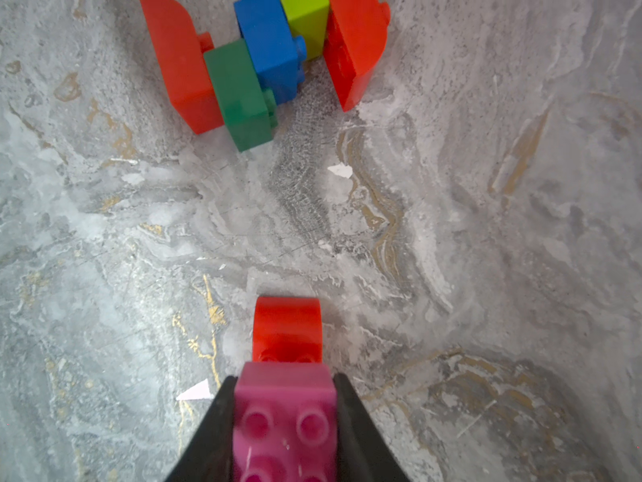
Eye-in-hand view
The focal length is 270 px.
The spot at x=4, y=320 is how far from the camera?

124 millimetres.

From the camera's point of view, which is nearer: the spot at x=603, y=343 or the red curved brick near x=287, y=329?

The red curved brick near x=287, y=329.

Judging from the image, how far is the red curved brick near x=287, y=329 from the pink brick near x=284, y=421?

42 millimetres.

